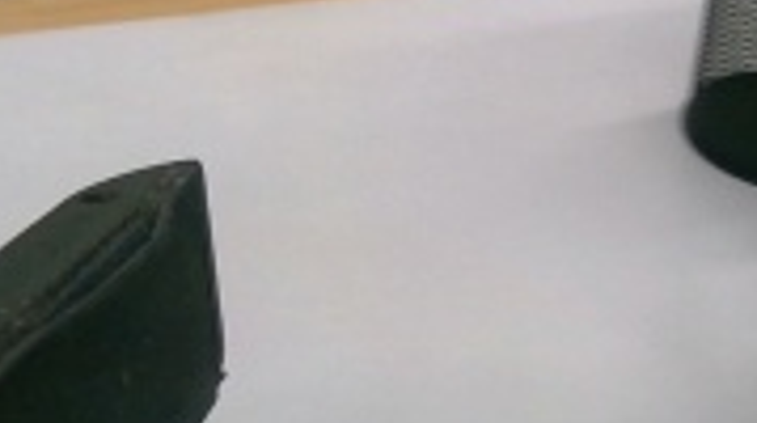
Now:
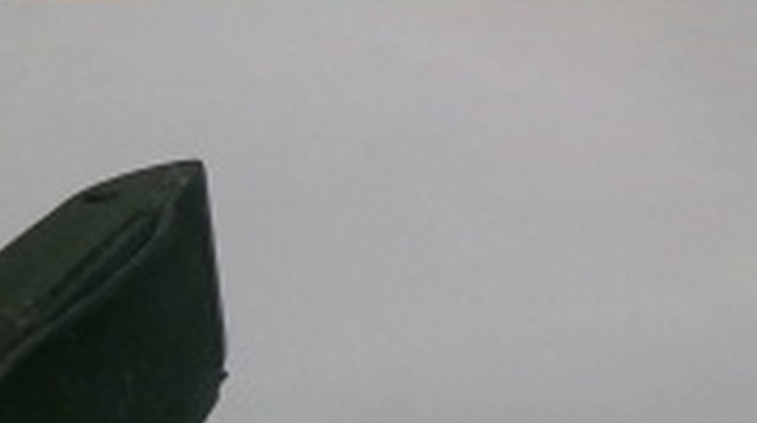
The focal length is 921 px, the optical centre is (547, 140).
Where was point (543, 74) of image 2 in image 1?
[291, 102]
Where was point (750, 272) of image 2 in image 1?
[479, 309]
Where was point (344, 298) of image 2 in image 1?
hidden
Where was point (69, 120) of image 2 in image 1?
out of view
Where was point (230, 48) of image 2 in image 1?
out of view
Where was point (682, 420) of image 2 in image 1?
out of view
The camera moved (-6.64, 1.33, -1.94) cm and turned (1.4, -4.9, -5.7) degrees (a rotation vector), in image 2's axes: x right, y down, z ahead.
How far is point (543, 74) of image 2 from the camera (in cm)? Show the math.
Same point in image 1: (291, 102)
Lens distortion: small
Without the rotation = (291, 102) rotated by (-1.4, 4.9, 5.7) degrees = (378, 104)
Parallax in x = 378 - 543 = -165 px
Pixels from centre = 378 - 547 = -169 px
Depth = (focal length × move right - pixels from centre × move ahead) / parallax = (921 × (-6.64) - (-169) × (-1.94)) / (-165) = (-6115.44 - 327.86) / (-165) = -6443.3 / (-165) = 39.1 cm
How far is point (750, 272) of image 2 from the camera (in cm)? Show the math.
Same point in image 1: (479, 309)
Lens distortion: small
Without the rotation = (479, 309) rotated by (-1.4, 4.9, 5.7) degrees = (540, 328)
Parallax in x = 540 - 750 = -210 px
Pixels from centre = 540 - 547 = -7 px
Depth = (focal length × move right - pixels from centre × move ahead) / parallax = (921 × (-6.64) - (-7) × (-1.94)) / (-210) = (-6115.44 - 13.58) / (-210) = -6129.02 / (-210) = 29.2 cm
